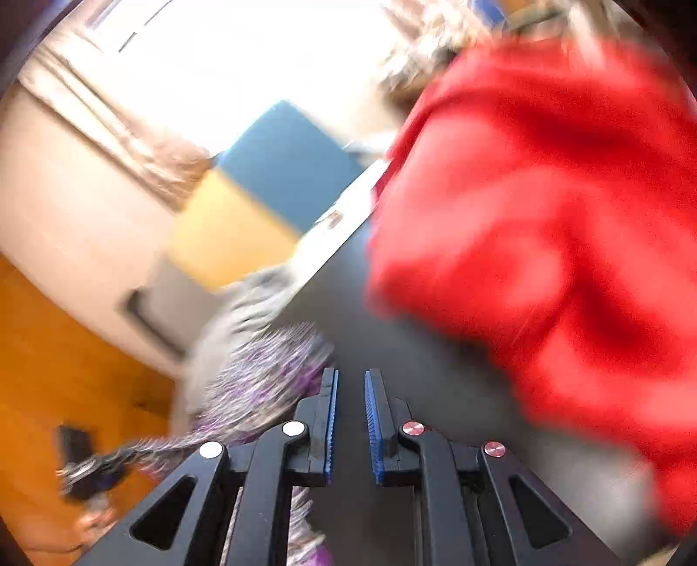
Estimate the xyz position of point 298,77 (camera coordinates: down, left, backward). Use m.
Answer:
(-1.018, 0.218, -0.865)

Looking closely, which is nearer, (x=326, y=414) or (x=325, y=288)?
(x=326, y=414)

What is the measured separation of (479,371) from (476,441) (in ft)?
0.197

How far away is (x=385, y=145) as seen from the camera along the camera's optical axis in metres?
0.643

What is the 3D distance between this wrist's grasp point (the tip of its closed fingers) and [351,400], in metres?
0.182

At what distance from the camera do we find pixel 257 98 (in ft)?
2.936

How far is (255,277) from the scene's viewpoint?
900 millimetres

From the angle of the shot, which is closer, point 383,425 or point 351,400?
point 383,425

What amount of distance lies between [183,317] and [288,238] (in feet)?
1.955

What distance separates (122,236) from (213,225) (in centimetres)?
63.8

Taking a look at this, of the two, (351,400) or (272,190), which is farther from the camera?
(272,190)

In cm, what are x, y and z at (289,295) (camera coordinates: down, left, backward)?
(-3.4, 18.6, -85.2)

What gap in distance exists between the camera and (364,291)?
379 millimetres

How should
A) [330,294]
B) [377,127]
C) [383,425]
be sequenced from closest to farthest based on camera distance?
1. [383,425]
2. [330,294]
3. [377,127]

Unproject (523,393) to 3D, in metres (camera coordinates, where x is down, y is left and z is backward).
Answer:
(0.067, -0.134, -0.167)

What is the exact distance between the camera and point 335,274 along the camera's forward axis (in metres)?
0.467

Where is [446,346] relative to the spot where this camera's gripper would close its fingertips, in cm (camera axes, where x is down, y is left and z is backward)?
(0.1, -9.3, -11.3)

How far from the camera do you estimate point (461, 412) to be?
0.652 ft

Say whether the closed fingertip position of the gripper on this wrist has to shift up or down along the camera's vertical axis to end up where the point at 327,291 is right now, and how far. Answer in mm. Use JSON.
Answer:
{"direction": "up", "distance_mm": 61}

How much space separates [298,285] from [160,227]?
2.584 feet

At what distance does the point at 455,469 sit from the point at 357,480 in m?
0.221

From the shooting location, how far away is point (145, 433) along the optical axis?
3.229ft

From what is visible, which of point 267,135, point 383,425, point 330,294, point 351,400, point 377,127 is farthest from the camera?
point 377,127

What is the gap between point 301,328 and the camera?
1.511ft

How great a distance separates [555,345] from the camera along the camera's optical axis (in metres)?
0.119

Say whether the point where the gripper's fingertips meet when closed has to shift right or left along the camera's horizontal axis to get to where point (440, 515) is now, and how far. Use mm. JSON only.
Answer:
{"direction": "right", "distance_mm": 18}

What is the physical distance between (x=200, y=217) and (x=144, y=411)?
107.1 centimetres
